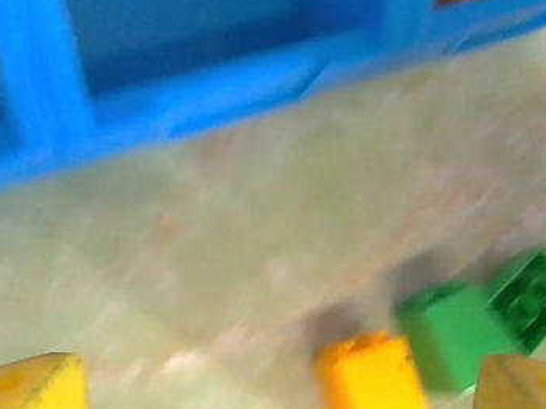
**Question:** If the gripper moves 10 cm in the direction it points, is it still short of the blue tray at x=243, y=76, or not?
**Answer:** Yes

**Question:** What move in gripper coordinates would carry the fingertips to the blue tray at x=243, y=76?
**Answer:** 1.6 cm left, 2.4 cm down, 16.8 cm forward

